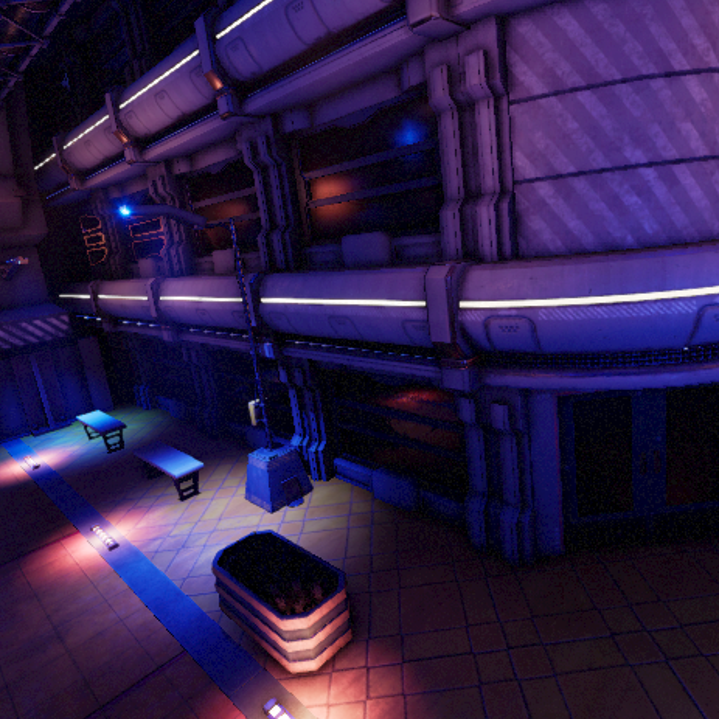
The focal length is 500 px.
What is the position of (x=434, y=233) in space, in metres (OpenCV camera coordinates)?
(1.20, -2.00, 7.68)

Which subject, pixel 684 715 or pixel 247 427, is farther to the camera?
pixel 247 427

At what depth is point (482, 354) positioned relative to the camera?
685 cm

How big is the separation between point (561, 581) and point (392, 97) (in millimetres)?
7813

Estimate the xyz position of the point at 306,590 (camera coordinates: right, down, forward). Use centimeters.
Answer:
(-65, 299, 673)

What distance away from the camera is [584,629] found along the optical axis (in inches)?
249

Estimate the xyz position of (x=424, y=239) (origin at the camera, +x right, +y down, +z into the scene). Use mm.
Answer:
(1069, -1925, 7784)

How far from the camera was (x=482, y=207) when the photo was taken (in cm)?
646

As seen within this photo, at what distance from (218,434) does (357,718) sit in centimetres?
1024

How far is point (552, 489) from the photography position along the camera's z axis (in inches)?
294

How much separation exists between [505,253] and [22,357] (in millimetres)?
16919

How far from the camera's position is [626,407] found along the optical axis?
721 cm

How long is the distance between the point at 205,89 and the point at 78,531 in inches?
363

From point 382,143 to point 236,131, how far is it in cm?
405

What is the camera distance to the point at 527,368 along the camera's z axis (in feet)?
21.1

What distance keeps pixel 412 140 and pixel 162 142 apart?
7.05 metres

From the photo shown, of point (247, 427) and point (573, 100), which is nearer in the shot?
point (573, 100)

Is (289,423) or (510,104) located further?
(289,423)

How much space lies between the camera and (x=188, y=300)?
1228 cm

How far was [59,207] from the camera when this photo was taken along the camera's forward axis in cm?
2064

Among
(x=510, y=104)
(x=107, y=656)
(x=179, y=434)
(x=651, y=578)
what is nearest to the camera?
(x=510, y=104)

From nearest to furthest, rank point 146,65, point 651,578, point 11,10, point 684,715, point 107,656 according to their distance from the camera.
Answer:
point 684,715 < point 651,578 < point 107,656 < point 11,10 < point 146,65

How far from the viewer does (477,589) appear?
7.35m
